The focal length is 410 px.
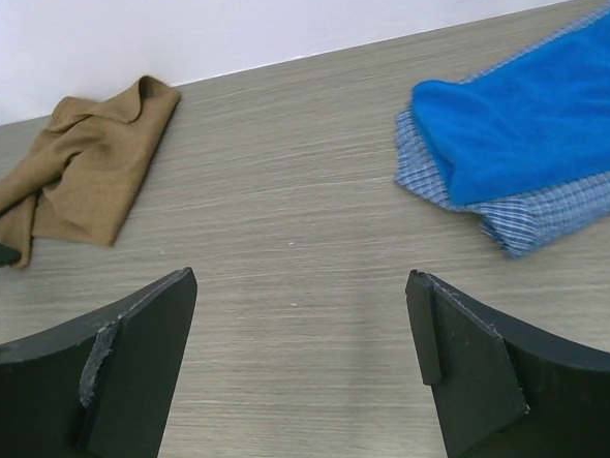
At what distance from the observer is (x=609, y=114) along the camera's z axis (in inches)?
12.76

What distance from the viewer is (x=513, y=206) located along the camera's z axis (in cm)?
30.3

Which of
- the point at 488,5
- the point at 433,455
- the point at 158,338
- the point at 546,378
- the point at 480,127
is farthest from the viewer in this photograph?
the point at 488,5

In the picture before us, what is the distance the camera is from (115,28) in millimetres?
508

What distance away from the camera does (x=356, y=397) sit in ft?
1.070

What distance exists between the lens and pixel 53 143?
0.546 meters

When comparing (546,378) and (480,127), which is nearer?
(546,378)

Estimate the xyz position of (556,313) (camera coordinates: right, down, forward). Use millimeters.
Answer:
(195, 66, 308)

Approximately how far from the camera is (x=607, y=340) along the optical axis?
0.290 meters

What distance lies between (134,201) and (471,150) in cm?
39.4

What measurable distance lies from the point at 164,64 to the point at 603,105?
19.96 inches

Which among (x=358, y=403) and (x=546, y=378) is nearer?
(x=546, y=378)

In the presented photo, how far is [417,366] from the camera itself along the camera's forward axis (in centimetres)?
32.2

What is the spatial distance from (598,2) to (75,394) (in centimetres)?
56.0

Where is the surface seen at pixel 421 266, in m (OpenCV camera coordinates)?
(0.103, 0.033, 0.358)

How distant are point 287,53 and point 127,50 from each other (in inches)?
8.42

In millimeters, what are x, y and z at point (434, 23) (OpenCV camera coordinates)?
(151, -240, 470)

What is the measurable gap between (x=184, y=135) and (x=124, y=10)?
0.158 meters

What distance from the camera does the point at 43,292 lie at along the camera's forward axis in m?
0.488

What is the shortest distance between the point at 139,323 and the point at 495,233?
0.987ft

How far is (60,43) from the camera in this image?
0.535 metres

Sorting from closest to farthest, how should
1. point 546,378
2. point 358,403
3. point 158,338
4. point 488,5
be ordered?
1. point 546,378
2. point 158,338
3. point 358,403
4. point 488,5

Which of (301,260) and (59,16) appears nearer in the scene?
(301,260)
